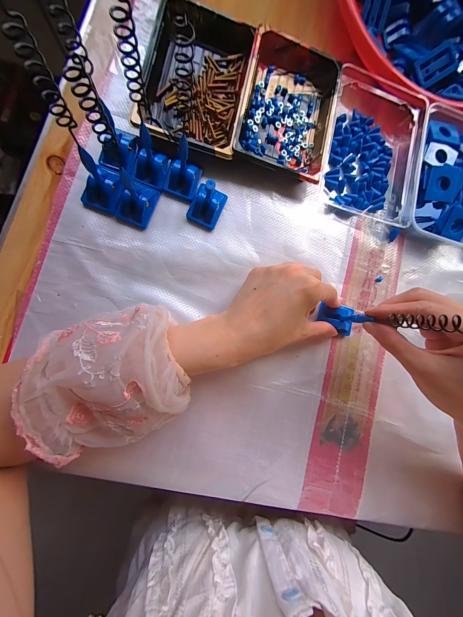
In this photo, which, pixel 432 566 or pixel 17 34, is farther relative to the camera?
pixel 432 566

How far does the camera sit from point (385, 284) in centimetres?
28.8

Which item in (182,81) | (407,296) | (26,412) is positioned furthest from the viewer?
(182,81)

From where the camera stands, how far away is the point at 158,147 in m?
0.249

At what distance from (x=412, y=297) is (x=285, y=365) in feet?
0.458

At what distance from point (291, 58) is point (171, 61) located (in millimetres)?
145

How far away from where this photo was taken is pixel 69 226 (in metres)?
0.232

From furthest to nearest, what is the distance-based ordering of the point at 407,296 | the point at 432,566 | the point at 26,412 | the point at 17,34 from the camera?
the point at 432,566
the point at 407,296
the point at 26,412
the point at 17,34

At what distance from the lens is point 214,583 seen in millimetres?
203

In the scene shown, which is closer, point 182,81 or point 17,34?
point 17,34

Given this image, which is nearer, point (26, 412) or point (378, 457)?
point (26, 412)

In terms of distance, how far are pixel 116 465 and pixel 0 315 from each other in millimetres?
183

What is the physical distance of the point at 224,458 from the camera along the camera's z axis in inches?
9.53

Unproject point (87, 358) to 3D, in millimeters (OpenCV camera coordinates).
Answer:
(-100, 35, 155)

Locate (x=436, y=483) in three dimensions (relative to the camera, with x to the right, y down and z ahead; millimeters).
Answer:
(265, 226, 291)

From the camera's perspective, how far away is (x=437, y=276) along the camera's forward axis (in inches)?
11.98

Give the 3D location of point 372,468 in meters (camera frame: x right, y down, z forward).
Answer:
(0.169, 0.192, 0.269)

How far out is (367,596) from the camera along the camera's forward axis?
218 millimetres

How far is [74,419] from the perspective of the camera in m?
0.165

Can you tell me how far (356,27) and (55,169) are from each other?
0.392m

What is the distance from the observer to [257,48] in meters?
0.254

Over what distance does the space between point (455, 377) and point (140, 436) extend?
10.44 inches

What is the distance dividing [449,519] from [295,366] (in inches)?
11.45
